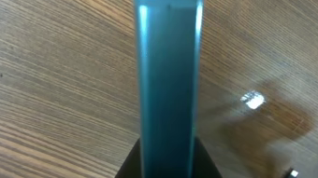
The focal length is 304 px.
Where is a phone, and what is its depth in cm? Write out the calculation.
Position in the image: (170, 46)
Edge pixels: (138, 44), (199, 45)
Apparent size = √((199 - 138)² + (45 - 44)²) = 61 px
True size ≈ 1.1 cm
Depth = focal length · true size / apparent size = 304 · 1.1 / 61 = 5.5 cm
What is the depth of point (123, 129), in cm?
29.4
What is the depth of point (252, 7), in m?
0.302
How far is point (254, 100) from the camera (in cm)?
33.0
